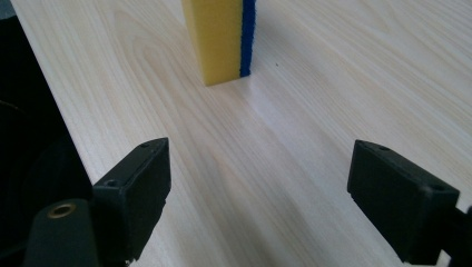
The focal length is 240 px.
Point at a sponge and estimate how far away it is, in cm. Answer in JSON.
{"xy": [220, 19], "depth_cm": 12.3}
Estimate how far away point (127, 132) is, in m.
0.15
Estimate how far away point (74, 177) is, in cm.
23.1
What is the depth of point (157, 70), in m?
0.17
